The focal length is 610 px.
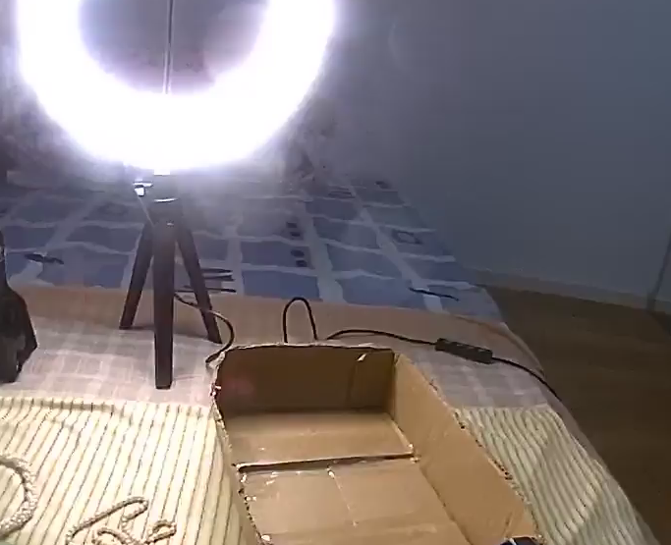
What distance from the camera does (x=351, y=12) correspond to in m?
1.69

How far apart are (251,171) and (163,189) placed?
2.560 feet

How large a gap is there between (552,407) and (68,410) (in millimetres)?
508

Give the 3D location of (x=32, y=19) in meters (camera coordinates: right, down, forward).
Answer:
(-0.248, -0.230, 0.445)

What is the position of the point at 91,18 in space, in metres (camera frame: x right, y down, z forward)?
(-0.210, -0.240, 0.487)

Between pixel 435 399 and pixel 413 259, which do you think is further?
pixel 413 259

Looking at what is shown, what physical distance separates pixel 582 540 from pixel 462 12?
5.459 feet

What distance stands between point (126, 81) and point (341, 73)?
1.33 m

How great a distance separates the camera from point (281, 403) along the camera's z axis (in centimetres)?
51.6

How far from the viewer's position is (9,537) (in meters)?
0.32

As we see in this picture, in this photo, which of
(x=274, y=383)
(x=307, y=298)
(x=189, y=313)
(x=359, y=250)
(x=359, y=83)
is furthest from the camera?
(x=359, y=83)

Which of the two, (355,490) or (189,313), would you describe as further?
(189,313)

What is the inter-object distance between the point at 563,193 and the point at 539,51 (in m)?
0.48

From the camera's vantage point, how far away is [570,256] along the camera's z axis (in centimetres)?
204.5

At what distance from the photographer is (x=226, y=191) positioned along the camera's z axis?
1332mm

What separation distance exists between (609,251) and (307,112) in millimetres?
1325

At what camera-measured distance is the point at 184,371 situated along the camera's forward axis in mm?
574

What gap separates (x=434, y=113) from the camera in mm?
1826

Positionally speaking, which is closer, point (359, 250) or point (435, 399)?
point (435, 399)

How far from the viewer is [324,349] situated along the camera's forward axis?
52.1cm

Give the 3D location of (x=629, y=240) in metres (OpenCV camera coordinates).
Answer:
(1.085, -0.148, 2.041)

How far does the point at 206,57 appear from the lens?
1.663ft

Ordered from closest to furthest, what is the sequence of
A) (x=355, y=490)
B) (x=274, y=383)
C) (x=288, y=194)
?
(x=355, y=490), (x=274, y=383), (x=288, y=194)
